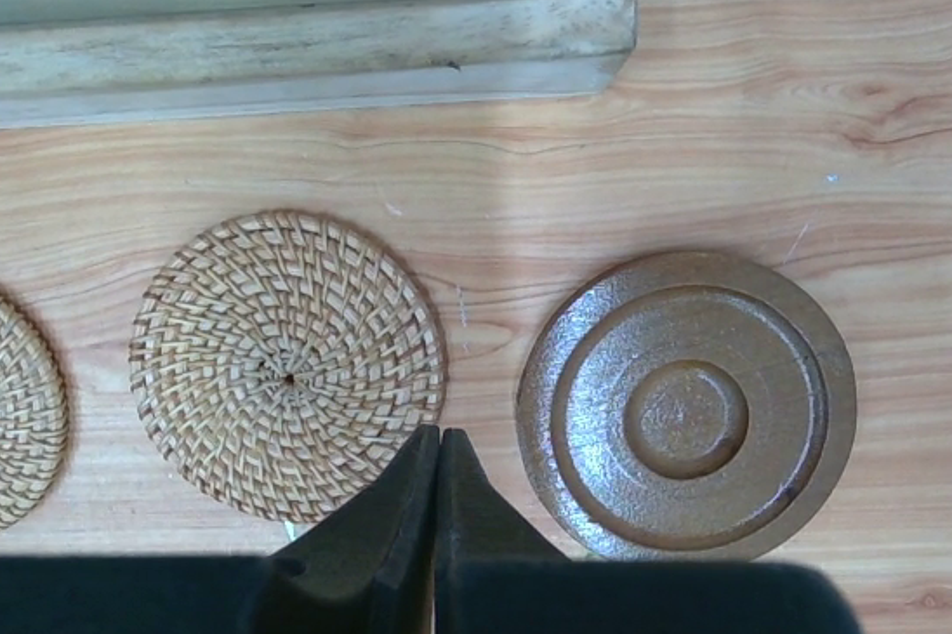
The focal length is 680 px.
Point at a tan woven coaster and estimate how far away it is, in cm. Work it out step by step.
Location: (287, 348)
Opposite edges: (175, 464), (390, 255)
Apparent size = √((390 - 175)² + (464 - 255)²) = 300 px
Physical size ≈ 10.6 cm
Depth = focal length · physical size / apparent size = 680 · 10.6 / 300 = 24.0 cm
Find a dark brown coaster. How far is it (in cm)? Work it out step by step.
Location: (688, 395)
Opposite edges: (518, 407), (855, 402)
Apparent size = √((855 - 518)² + (407 - 402)²) = 337 px
Physical size ≈ 10.8 cm
Depth = focal length · physical size / apparent size = 680 · 10.8 / 337 = 21.8 cm
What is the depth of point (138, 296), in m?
0.230
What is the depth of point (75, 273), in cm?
22.9
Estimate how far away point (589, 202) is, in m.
0.218
